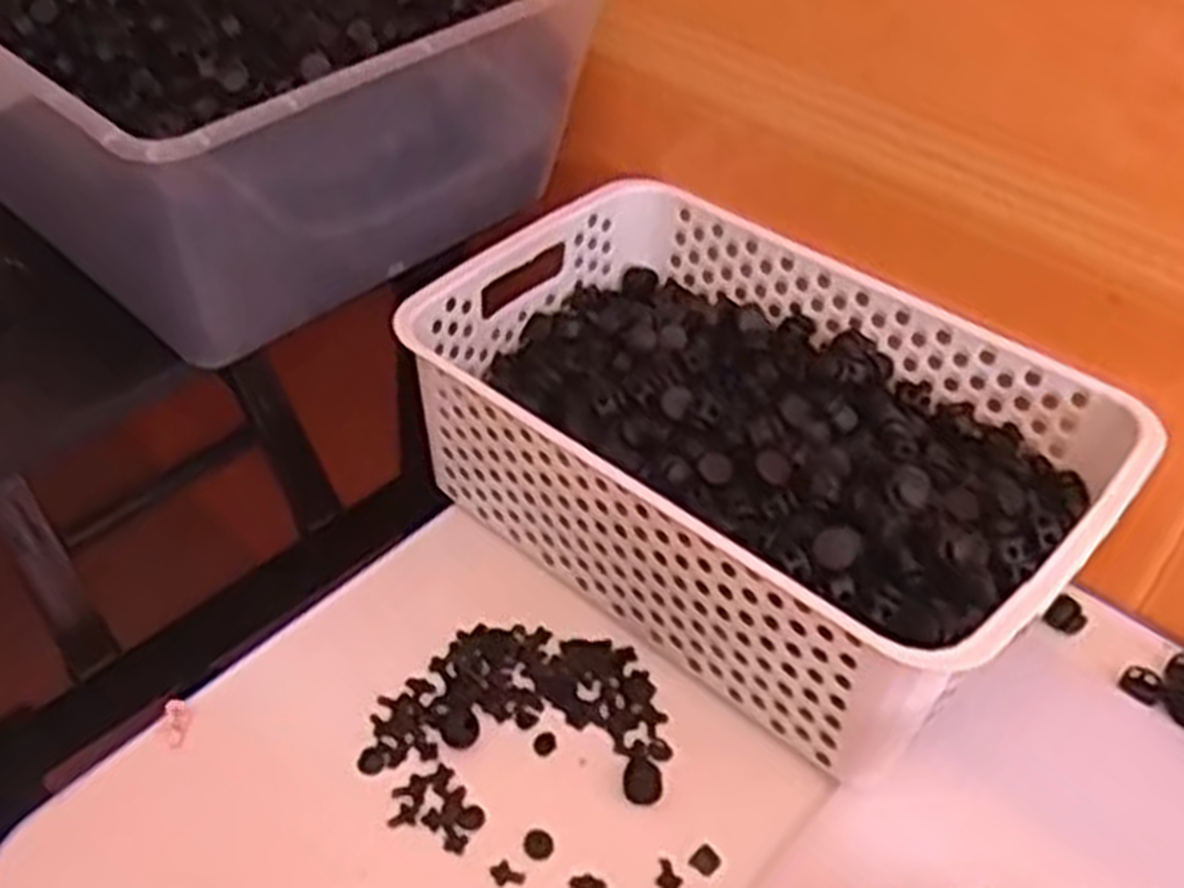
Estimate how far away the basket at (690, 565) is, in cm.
61.1
